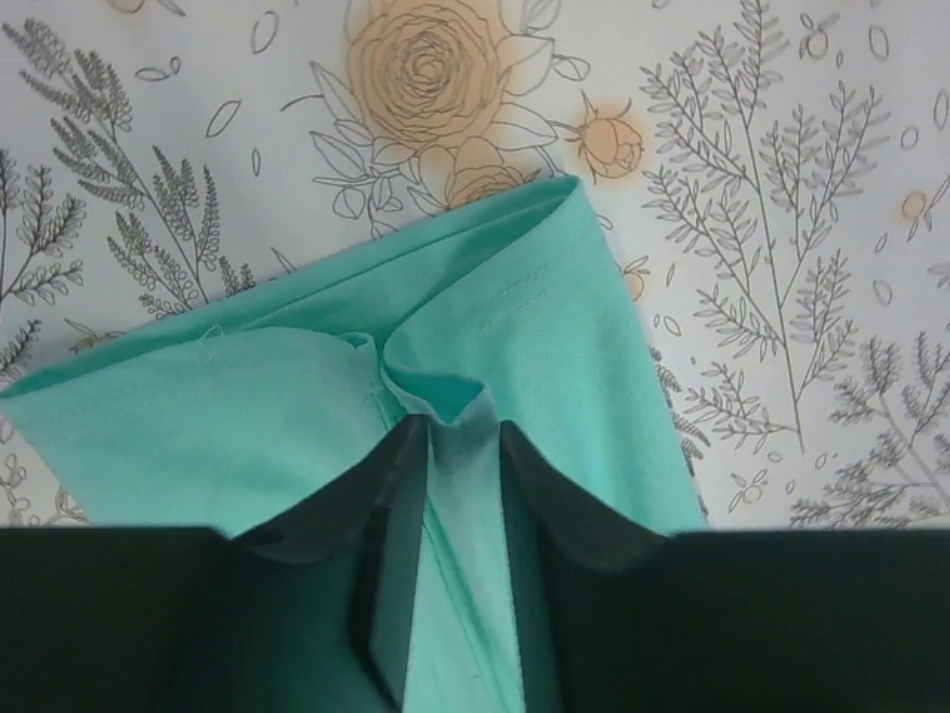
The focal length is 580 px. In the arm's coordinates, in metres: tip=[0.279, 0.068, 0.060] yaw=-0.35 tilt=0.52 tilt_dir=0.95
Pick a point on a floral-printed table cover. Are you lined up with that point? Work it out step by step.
Floral-printed table cover: at (199, 147)
Going straight down, the gripper lands at: (443, 381)
Error right in the picture ≈ -0.065 m
Error up in the picture ≈ 0.068 m
Picture right, in the arm's axes = (cos(yaw), sin(yaw)) = (cos(-0.35), sin(-0.35)) = (0.939, -0.343)
Picture up, in the arm's axes = (-sin(yaw), cos(yaw)) = (0.343, 0.939)
Move = error right × picture right + error up × picture up = -0.065 × (0.939, -0.343) + 0.068 × (0.343, 0.939) = (-0.038, 0.086) m
New position = tip + move = (0.279, 0.068) + (-0.038, 0.086) = (0.241, 0.154) m
Length of the move = √((-0.038)² + 0.086²) = 0.094 m
Lined up (within 0.02 m)? 0.094 ≥ 0.02, so no
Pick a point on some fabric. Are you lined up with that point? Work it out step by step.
Fabric: at (490, 312)
Going straight down, the gripper lands at: (443, 381)
Error right in the picture ≈ 0.015 m
Error up in the picture ≈ 0.020 m
Picture right, in the arm's axes = (cos(yaw), sin(yaw)) = (cos(-0.35), sin(-0.35)) = (0.939, -0.343)
Picture up, in the arm's axes = (-sin(yaw), cos(yaw)) = (0.343, 0.939)
Move = error right × picture right + error up × picture up = 0.015 × (0.939, -0.343) + 0.020 × (0.343, 0.939) = (0.021, 0.014) m
New position = tip + move = (0.279, 0.068) + (0.021, 0.014) = (0.300, 0.082) m
Length of the move = √(0.021² + 0.014²) = 0.025 m
Lined up (within 0.02 m)? 0.025 ≥ 0.02, so no
